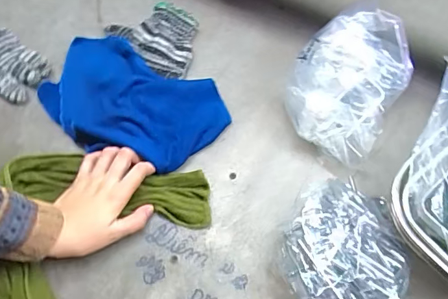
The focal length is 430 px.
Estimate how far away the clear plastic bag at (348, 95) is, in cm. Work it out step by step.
Opposite edges: (387, 11), (311, 143)
Real span: about 20.0 cm
Span in the image = sqrt((387 - 311)^2 + (143 - 11)^2) = 152 px
Distance from the camera = focal length * real span / span in the image = 430 * 20.0 / 152 = 56.6 cm
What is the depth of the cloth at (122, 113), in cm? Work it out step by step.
Opposite edges: (68, 48), (231, 122)
Real span: about 25.3 cm
Span in the image = sqrt((231 - 68)^2 + (122 - 48)^2) = 179 px
Distance from the camera = focal length * real span / span in the image = 430 * 25.3 / 179 = 60.8 cm
